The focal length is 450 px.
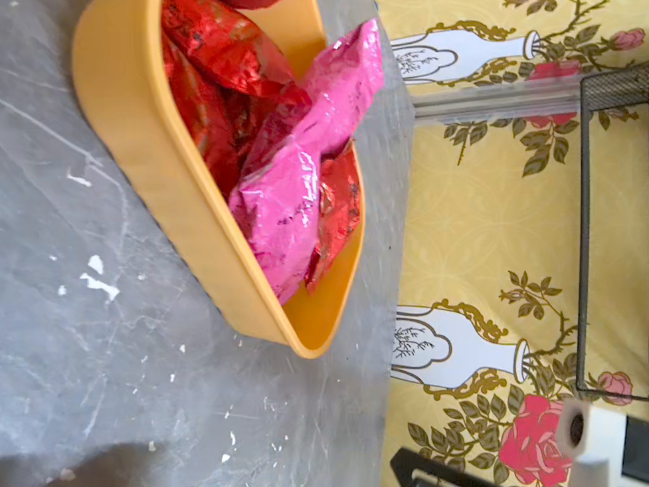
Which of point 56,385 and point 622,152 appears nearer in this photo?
point 56,385

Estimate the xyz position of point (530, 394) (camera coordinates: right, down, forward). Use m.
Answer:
(0.326, 0.228, 0.719)

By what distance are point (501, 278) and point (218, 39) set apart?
67.0 centimetres

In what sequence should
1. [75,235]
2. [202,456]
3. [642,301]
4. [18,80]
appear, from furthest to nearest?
1. [642,301]
2. [202,456]
3. [75,235]
4. [18,80]

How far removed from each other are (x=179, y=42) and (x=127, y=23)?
0.06m

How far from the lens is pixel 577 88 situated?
787mm

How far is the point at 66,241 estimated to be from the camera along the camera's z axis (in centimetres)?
20.2

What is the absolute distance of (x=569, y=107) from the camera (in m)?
0.80

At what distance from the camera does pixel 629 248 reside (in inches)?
28.12

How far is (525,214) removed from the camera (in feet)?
2.60

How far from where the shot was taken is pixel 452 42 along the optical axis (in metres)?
0.74

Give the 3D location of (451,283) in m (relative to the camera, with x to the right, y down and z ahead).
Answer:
(0.224, 0.069, 0.806)

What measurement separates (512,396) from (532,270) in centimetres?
19.7

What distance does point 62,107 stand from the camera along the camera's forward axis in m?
0.20

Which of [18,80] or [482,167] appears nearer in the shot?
[18,80]

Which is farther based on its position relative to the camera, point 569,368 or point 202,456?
point 569,368

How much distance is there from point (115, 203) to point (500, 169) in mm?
741

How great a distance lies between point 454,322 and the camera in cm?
78.7

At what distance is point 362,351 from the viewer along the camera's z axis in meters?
0.60

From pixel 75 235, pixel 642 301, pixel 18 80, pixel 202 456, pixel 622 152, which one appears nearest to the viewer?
pixel 18 80

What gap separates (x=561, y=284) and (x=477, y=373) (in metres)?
0.19

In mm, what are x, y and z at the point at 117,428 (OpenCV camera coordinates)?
(-112, 93, 228)

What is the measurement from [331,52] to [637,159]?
26.10 inches
